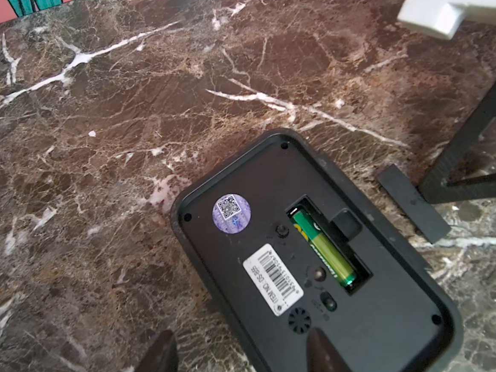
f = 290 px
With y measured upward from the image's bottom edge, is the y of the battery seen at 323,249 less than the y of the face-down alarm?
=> no
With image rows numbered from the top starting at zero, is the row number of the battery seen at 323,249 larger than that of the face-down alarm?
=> no
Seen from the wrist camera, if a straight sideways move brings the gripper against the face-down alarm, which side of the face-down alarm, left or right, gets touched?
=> left
